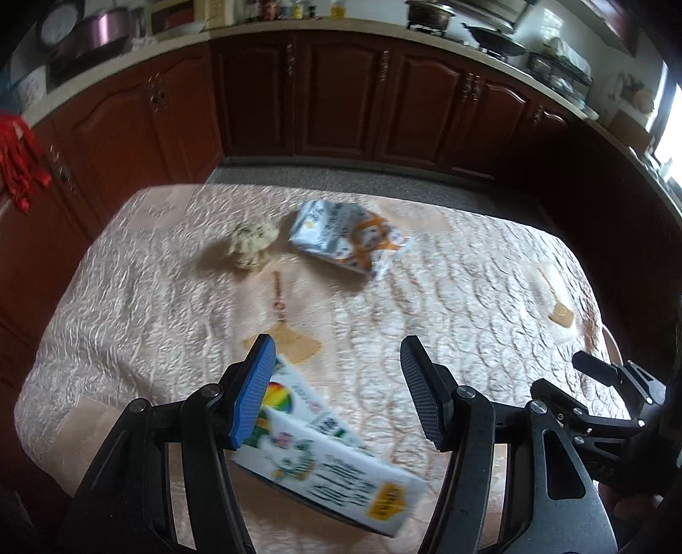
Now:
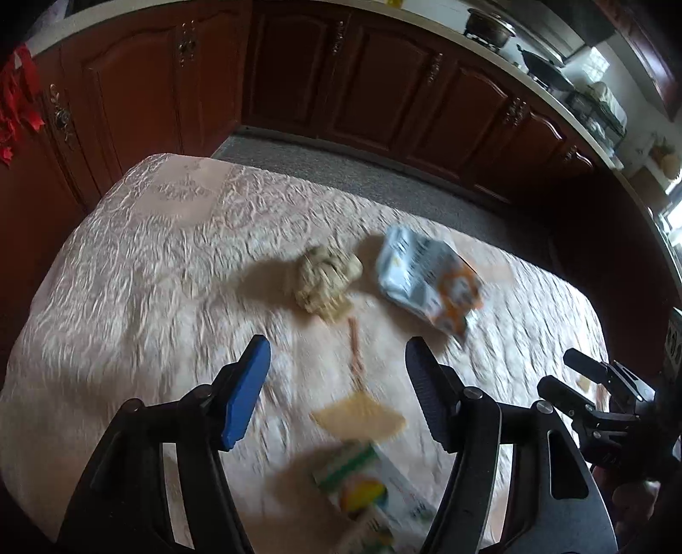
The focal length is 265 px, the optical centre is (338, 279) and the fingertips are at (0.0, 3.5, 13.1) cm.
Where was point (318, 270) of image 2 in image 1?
[238, 237]
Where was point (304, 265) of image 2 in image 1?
[232, 236]
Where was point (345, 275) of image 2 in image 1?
[262, 239]
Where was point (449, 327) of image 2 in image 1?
[356, 265]
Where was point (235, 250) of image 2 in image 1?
[195, 240]
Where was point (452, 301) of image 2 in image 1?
[363, 246]
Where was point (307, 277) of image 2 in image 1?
[231, 243]
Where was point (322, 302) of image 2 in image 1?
[246, 259]
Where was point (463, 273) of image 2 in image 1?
[373, 223]
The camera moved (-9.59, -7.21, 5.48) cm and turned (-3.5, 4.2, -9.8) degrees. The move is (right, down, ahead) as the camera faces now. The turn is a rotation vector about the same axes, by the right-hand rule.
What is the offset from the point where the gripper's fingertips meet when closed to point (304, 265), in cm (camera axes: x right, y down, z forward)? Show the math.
Same point in image 1: (232, 236)
Lens distortion: too large to triangulate
Depth ≈ 19.5 cm
Right of the camera = (x - centre x) * depth / focal length = (304 - 338) * 19.5 / 265 = -2.5 cm
Down from the camera = (y - centre y) * depth / focal length = (265 - 279) * 19.5 / 265 = -1.0 cm
From the fingertips = (right, down, depth) - fingertips = (-2.5, -1.0, 19.5) - (0.0, 3.5, 13.1) = (-2.5, -4.5, 6.4) cm
Between the fingers? no
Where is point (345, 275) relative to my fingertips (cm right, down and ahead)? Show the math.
Same point in image 1: (262, 239)
Lens distortion: small
With the camera's turn undone = (262, 239) rotated by (3.5, -4.2, 9.8) degrees = (249, 207)
Parallax in x = 249 - 345 = -96 px
Pixels from centre = 249 - 338 = -89 px
Depth = (focal length * move right - pixels from centre * move ahead) / parallax = (265 * (-9.59) - (-89) * 5.48) / (-96) = (-2541.35 - (-487.72)) / (-96) = -2053.63 / (-96) = 21.4 cm
Right of the camera = (x - centre x) * depth / focal length = (345 - 338) * 21.4 / 265 = 0.6 cm
Down from the camera = (y - centre y) * depth / focal length = (275 - 279) * 21.4 / 265 = -0.3 cm
From the fingertips = (right, down, depth) - fingertips = (0.6, -0.3, 21.4) - (0.0, 3.5, 13.1) = (0.6, -3.8, 8.3) cm
Between the fingers? no
